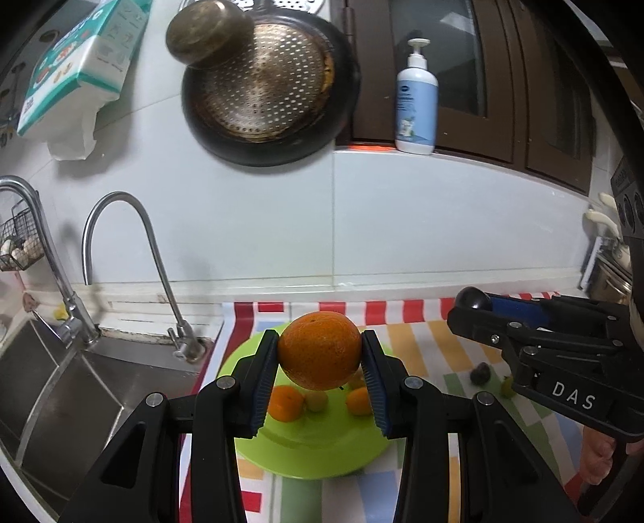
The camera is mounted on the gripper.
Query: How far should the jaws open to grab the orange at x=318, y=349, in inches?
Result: 1.4
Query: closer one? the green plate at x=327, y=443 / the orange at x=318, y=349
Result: orange
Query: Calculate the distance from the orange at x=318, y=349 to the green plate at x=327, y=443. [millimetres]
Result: 175
